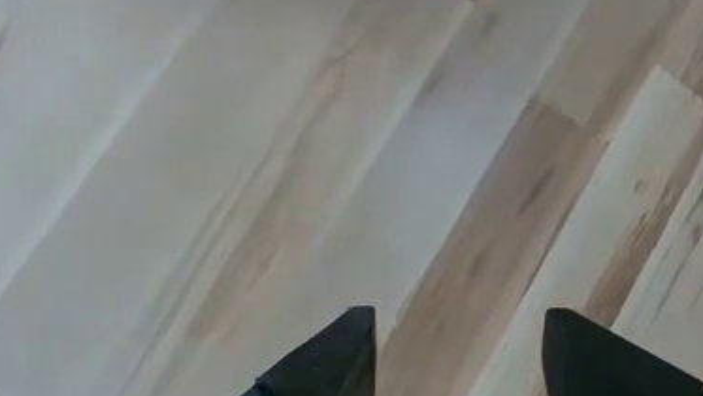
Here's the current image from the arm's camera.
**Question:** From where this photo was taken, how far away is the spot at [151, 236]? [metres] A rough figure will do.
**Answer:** 0.25 m

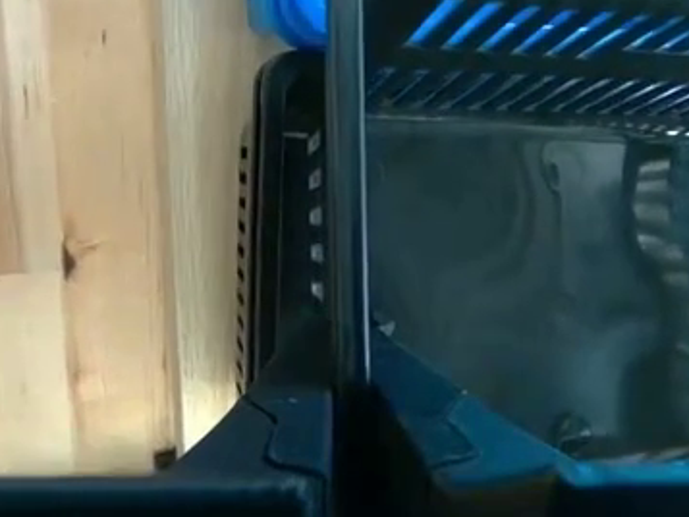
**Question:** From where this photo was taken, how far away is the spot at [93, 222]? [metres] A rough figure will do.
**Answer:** 0.22 m

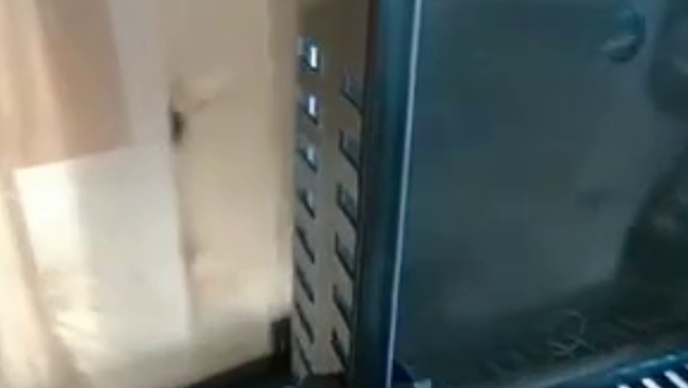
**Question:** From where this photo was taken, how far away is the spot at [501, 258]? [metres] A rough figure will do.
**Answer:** 0.18 m

